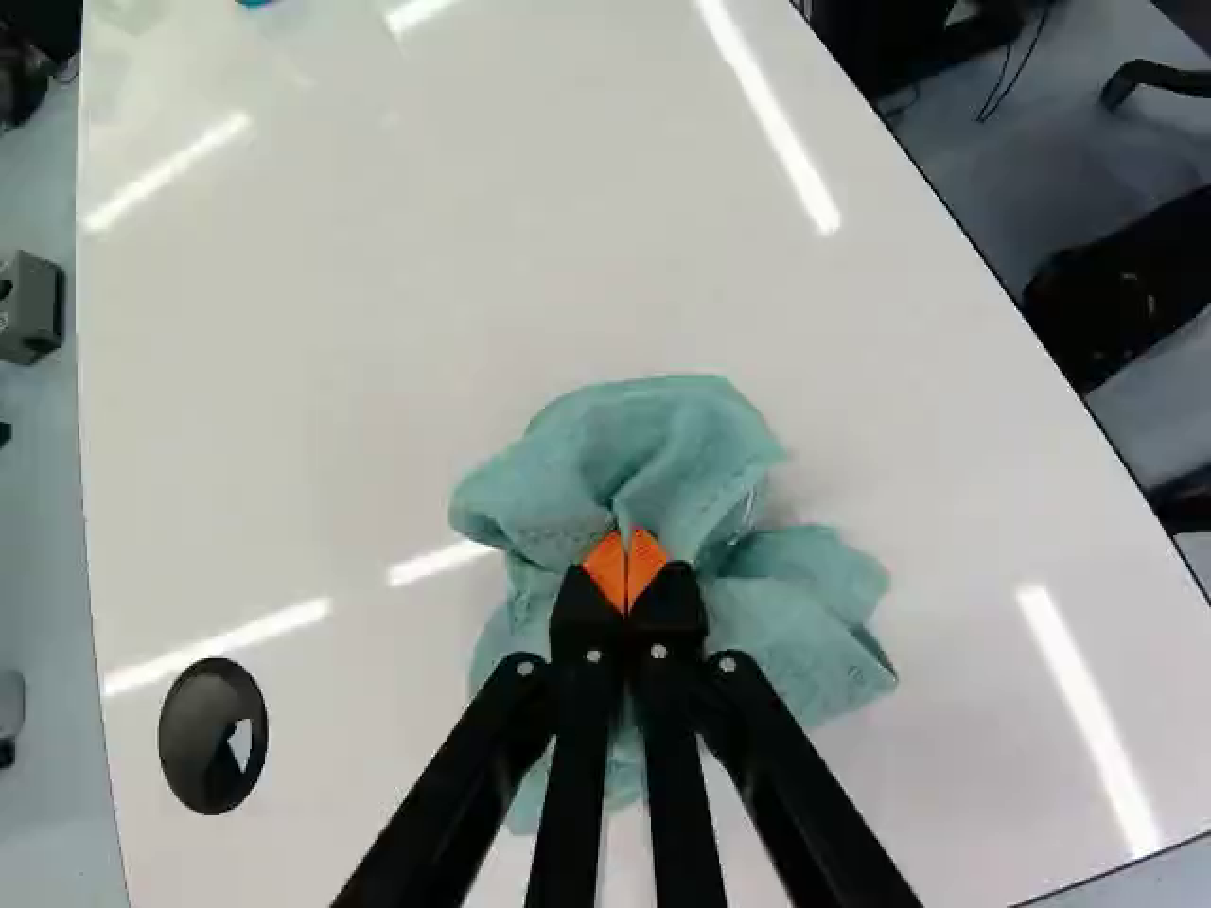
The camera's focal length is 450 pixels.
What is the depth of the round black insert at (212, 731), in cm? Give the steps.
Physical size ≈ 8.6 cm
Opposite edges: (212, 659), (212, 814)
Apparent size = 814 - 659 = 155 px
Distance = focal length × physical size / apparent size = 450 × 8.6 / 155 = 25.0 cm
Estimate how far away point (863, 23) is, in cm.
97.2
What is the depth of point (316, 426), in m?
0.281
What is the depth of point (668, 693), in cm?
11.6
